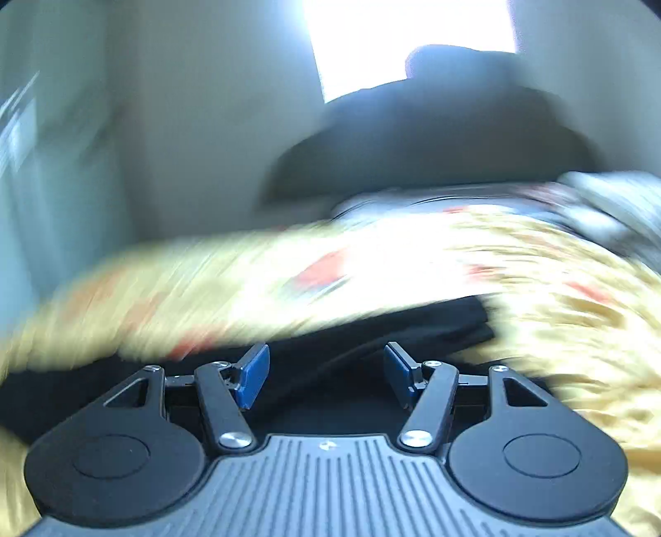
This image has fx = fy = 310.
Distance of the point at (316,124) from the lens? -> Roughly 1.400 meters
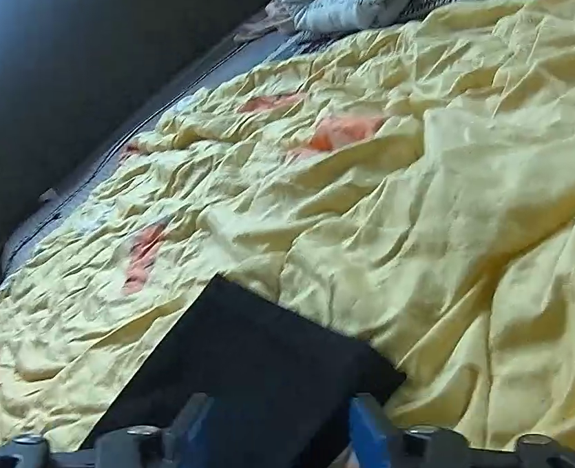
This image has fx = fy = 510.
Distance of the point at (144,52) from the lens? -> Roughly 1.438 meters
